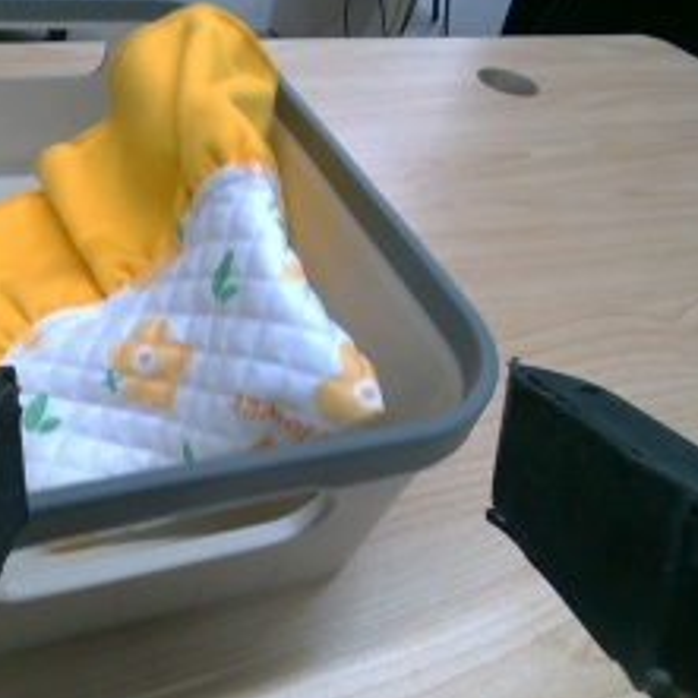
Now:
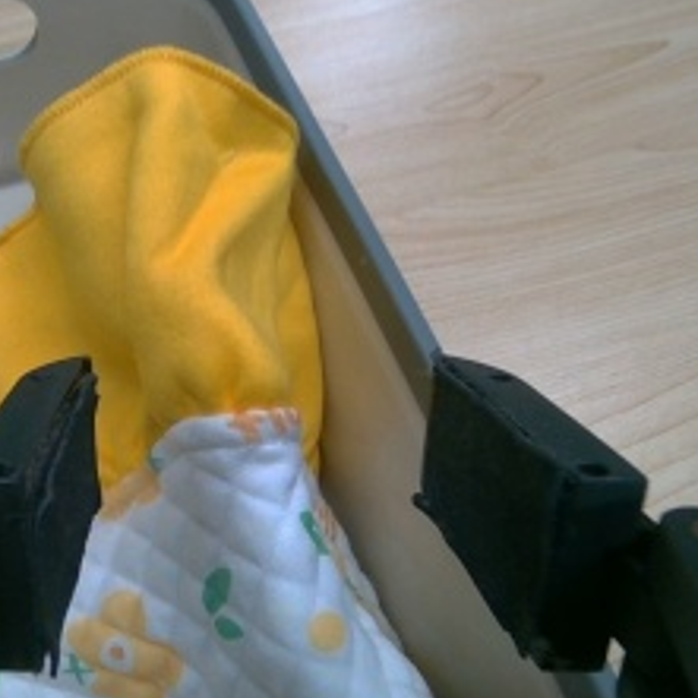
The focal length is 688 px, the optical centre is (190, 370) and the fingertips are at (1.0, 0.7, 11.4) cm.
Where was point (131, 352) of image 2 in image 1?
[177, 154]
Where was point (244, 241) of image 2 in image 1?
[246, 105]
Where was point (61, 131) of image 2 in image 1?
[137, 47]
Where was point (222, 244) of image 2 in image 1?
[235, 94]
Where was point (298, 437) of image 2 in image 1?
[276, 186]
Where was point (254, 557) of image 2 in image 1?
[249, 235]
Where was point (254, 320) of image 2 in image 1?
[252, 129]
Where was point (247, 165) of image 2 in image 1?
[248, 80]
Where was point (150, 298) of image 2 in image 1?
[193, 106]
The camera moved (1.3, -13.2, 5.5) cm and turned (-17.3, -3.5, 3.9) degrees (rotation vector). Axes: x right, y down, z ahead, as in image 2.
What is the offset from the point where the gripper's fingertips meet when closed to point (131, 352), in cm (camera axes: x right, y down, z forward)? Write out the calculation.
Same point in image 1: (177, 154)
Lens distortion: small
Without the rotation = (177, 154) rotated by (17.3, 3.5, -3.9) degrees = (196, -107)
Disparity in y = -107 - 352 = -459 px
Pixels from centre = -107 - 370 = -477 px
Depth = (focal length × move down - pixels from centre × move ahead) / disparity = (688 × (-13.2) - (-477) × 5.5) / (-459) = (-9081.6 - (-2623.5)) / (-459) = -6458.1 / (-459) = 14.1 cm
Right of the camera = (x - centre x) × depth / focal length = (131 - 190) × 14.1 / 688 = -1.2 cm
Down from the camera = (y - centre y) × depth / focal length = (352 - 370) × 14.1 / 688 = -0.4 cm
From the fingertips = (right, down, depth) - fingertips = (-1.2, -0.4, 14.1) - (1.0, 0.7, 11.4) = (-2.2, -1.1, 2.7) cm
Would closing now pinch that exact spot? no
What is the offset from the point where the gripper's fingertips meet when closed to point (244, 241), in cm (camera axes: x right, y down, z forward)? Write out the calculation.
Same point in image 1: (246, 105)
Lens distortion: small
Without the rotation = (246, 105) rotated by (17.3, 3.5, -3.9) degrees = (274, -183)
Disparity in y = -183 - 241 = -424 px
Pixels from centre = -183 - 370 = -553 px
Depth = (focal length × move down - pixels from centre × move ahead) / disparity = (688 × (-13.2) - (-553) × 5.5) / (-424) = (-9081.6 - (-3041.5)) / (-424) = -6040.1 / (-424) = 14.2 cm
Right of the camera = (x - centre x) × depth / focal length = (244 - 190) × 14.2 / 688 = 1.1 cm
Down from the camera = (y - centre y) × depth / focal length = (241 - 370) × 14.2 / 688 = -2.7 cm
From the fingertips = (right, down, depth) - fingertips = (1.1, -2.7, 14.2) - (1.0, 0.7, 11.4) = (0.1, -3.4, 2.8) cm
Would closing now pinch that exact spot? no
